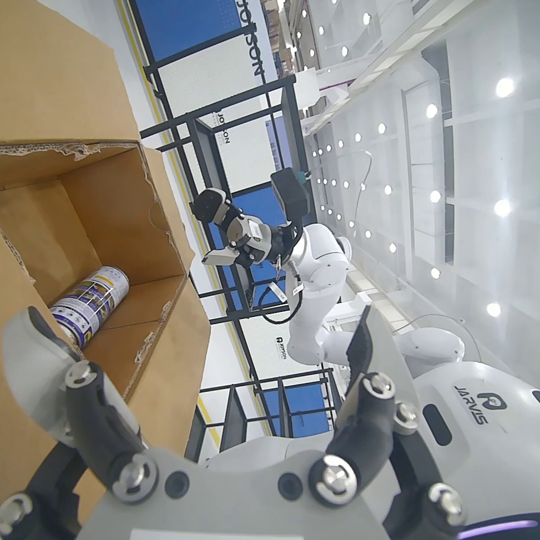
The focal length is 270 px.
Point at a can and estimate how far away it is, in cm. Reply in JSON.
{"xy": [86, 306], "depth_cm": 35.6}
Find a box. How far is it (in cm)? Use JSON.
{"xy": [47, 188], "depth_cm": 39.7}
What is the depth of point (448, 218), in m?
4.19
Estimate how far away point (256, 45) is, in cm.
241.5
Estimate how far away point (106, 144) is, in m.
0.32
